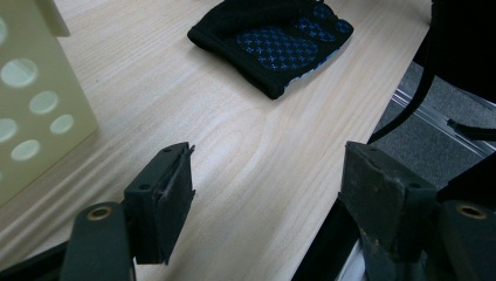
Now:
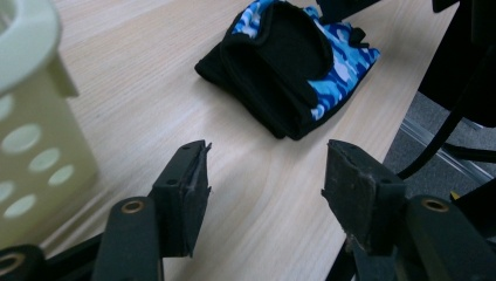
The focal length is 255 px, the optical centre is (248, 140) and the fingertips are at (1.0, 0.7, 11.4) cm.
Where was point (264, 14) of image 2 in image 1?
out of view
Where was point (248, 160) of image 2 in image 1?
[243, 119]
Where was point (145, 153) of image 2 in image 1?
[143, 114]
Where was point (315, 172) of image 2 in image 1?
[310, 129]
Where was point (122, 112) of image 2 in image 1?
[120, 77]
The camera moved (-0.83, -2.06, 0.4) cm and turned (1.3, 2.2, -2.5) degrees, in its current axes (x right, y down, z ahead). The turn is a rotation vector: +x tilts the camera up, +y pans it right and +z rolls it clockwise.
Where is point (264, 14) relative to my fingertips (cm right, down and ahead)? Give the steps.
Same point in image 1: out of view, so can't triangulate
Depth ≈ 15.0 cm
Right of the camera = (x - centre x) * depth / focal length = (264 - 248) * 15.0 / 255 = 0.9 cm
Down from the camera = (y - centre y) * depth / focal length = (14 - 140) * 15.0 / 255 = -7.4 cm
Offset = (right, down, depth) - fingertips = (0.9, -7.4, 15.0) - (1.0, 0.7, 11.4) = (-0.1, -8.1, 3.6) cm
Is that point where the fingertips would close? no
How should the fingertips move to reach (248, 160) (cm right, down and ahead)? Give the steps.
Same point in image 1: (243, 119)
Lens distortion: small
With the camera's turn undone = (243, 119) rotated by (-1.3, -2.2, 2.5) degrees = (234, 124)
Disparity in y = 124 - 160 = -36 px
Pixels from centre = 124 - 140 = -16 px
Depth = (focal length * move down - pixels from centre * move ahead) / disparity = (255 * (-2.06) - (-16) * 0.4) / (-36) = (-525.3 - (-6.4)) / (-36) = -518.9 / (-36) = 14.4 cm
Right of the camera = (x - centre x) * depth / focal length = (248 - 248) * 14.4 / 255 = 0.0 cm
Down from the camera = (y - centre y) * depth / focal length = (160 - 140) * 14.4 / 255 = 1.1 cm
Offset = (right, down, depth) - fingertips = (0.0, 1.1, 14.4) - (1.0, 0.7, 11.4) = (-1.0, 0.4, 3.0) cm
Is that point where the fingertips would close? no
